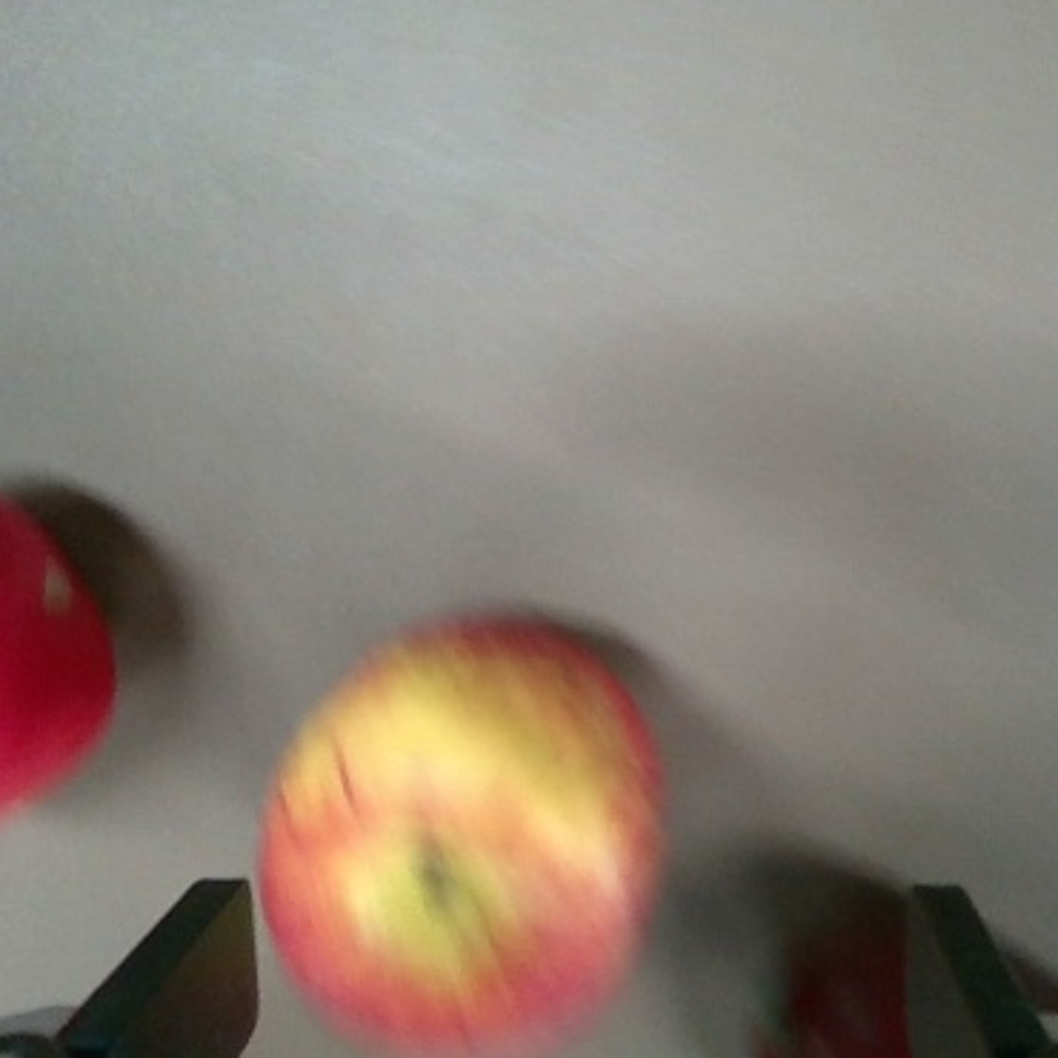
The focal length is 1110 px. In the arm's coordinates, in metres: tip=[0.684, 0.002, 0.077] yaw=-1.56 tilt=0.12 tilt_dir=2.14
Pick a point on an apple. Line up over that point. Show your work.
Apple: pixel (464, 836)
Where the gripper would land: (598, 884)
Offset right in the picture ~ -0.021 m
Offset up in the picture ~ 0.009 m
Picture right, in the arm's axes = (cos(yaw), sin(yaw)) = (cos(-1.56), sin(-1.56)) = (0.011, -1.000)
Picture up, in the arm's axes = (-sin(yaw), cos(yaw)) = (1.000, 0.011)
Move = offset right * picture right + offset up * picture up = -0.021 * (0.011, -1.000) + 0.009 * (1.000, 0.011) = (0.009, 0.021) m
Goal = tip + move = (0.684, 0.002) + (0.009, 0.021) = (0.693, 0.023) m
Distance to move = sqrt(0.009**2 + 0.021**2) = 0.023 m
Lined up before moving (within 0.02 m)? 0.023 >= 0.02, so no
